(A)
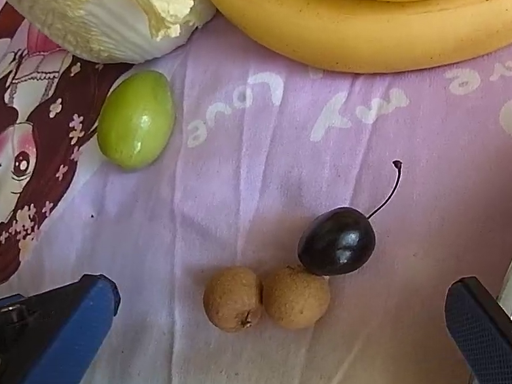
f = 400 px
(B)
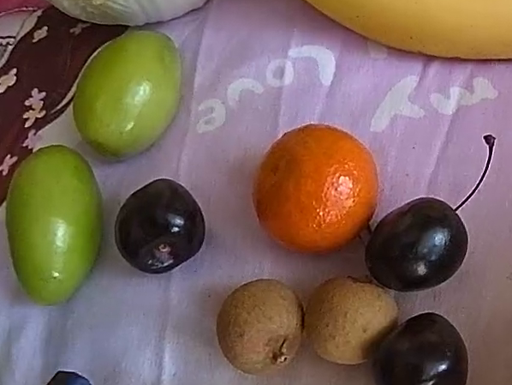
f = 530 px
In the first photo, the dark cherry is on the right.
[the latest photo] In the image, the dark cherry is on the left.
